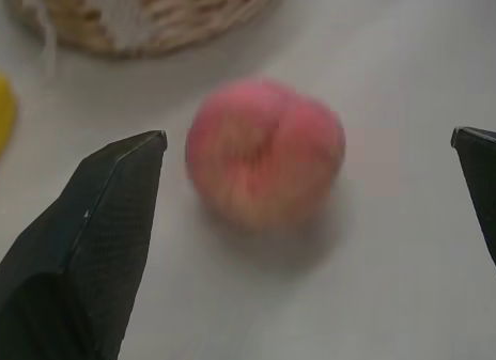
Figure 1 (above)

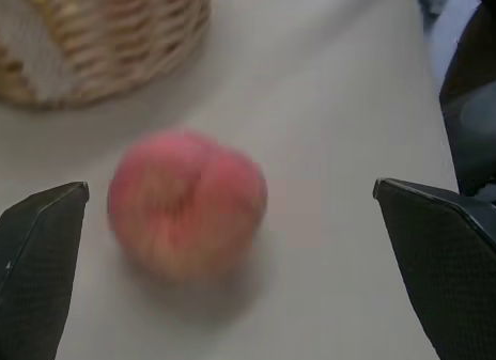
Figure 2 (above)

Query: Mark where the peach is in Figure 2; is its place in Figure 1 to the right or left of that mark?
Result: right
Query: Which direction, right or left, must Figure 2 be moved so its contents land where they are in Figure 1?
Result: right
